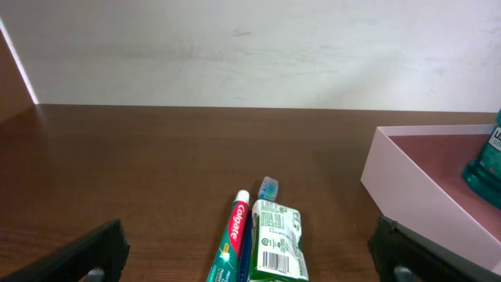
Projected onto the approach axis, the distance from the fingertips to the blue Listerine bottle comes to twenty-three centimetres.
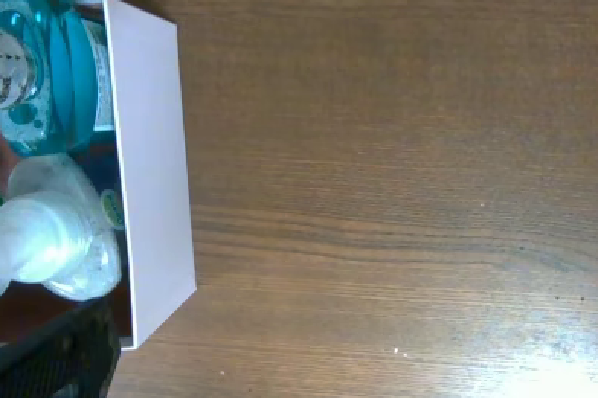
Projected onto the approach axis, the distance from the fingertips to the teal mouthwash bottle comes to twelve centimetres.
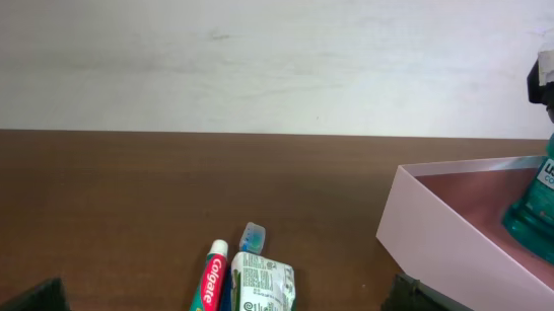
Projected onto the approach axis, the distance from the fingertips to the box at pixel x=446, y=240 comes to fourteen centimetres.
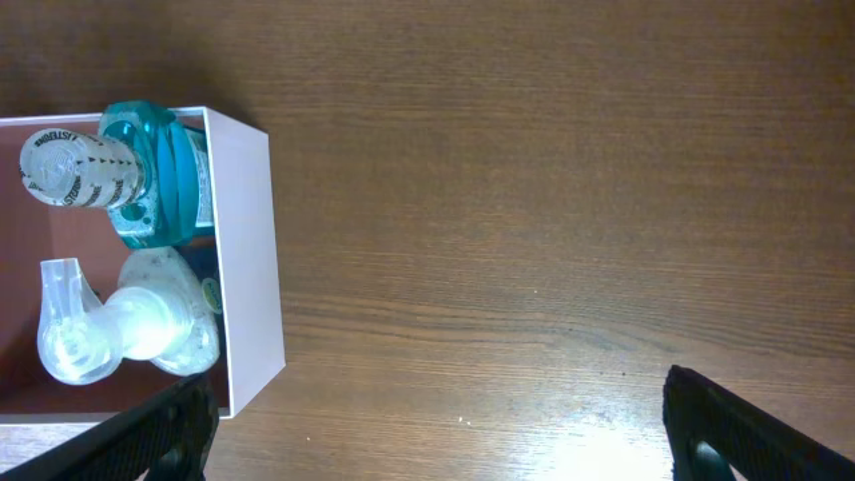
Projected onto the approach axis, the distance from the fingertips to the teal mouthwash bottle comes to twelve centimetres.
